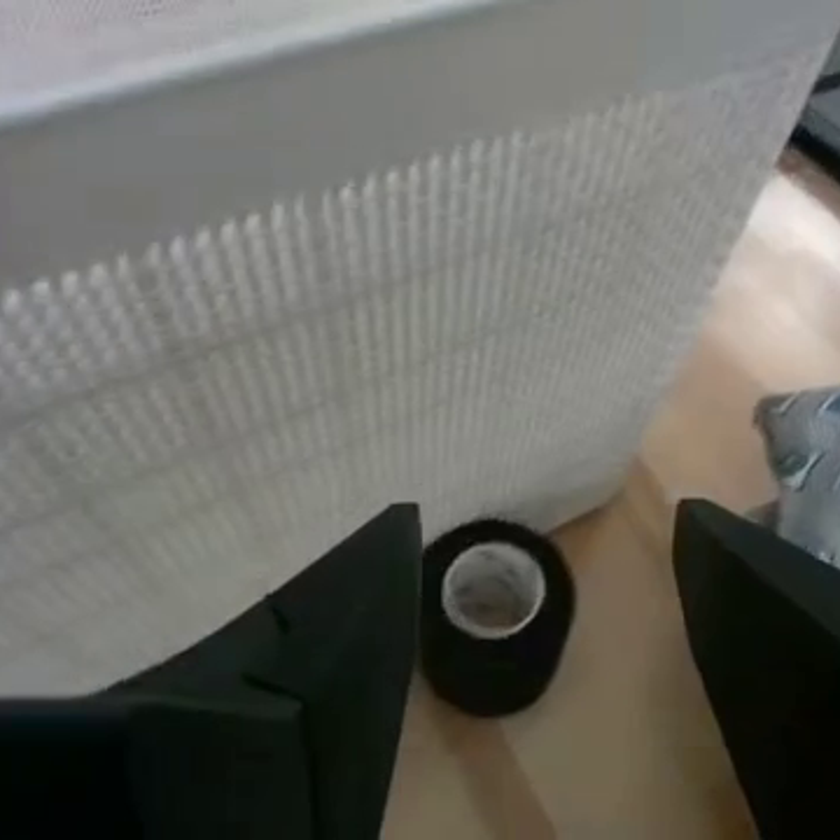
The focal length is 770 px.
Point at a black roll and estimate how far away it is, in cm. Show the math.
Position in the image: (500, 584)
Endpoints: (497, 521), (497, 715)
Size in pixels = 715 − 521 = 194 px
True size ≈ 6.4 cm
Depth = focal length × true size ÷ size in pixels = 770 × 6.4 ÷ 194 = 25.4 cm
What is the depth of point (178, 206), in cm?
10.9
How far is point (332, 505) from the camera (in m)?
0.201
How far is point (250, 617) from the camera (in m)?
0.072
